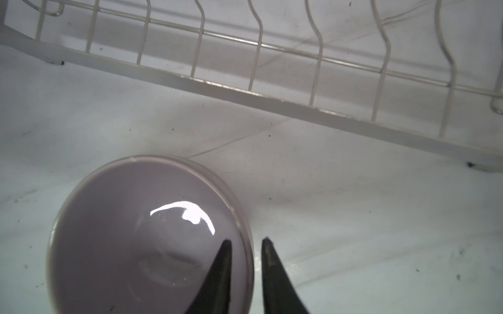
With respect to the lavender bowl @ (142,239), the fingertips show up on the right side of the frame.
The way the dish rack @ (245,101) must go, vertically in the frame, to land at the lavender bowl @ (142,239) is down.
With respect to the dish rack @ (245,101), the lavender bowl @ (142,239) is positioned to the left in the frame.
